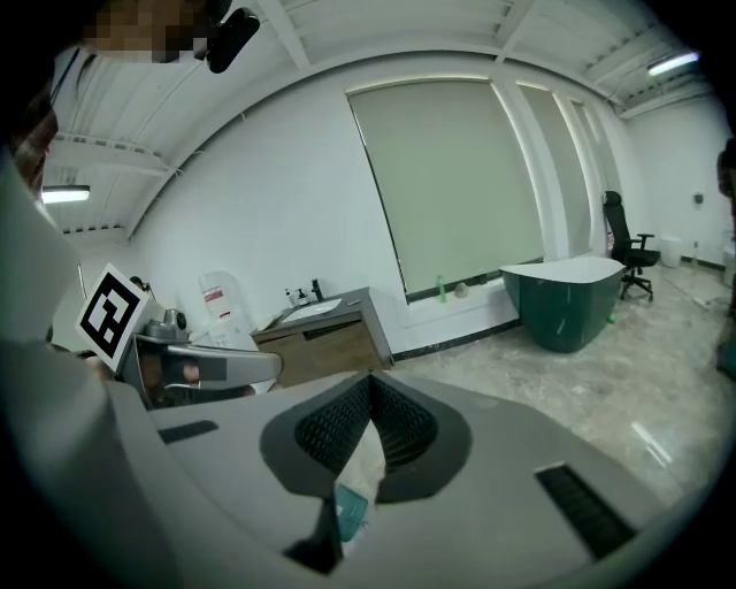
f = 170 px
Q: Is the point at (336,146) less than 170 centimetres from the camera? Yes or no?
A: yes
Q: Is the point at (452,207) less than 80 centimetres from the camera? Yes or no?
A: no
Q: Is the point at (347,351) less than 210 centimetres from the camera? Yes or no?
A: yes
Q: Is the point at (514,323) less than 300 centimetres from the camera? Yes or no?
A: yes
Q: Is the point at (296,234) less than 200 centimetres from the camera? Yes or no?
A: yes
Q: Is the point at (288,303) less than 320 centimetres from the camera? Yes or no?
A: yes
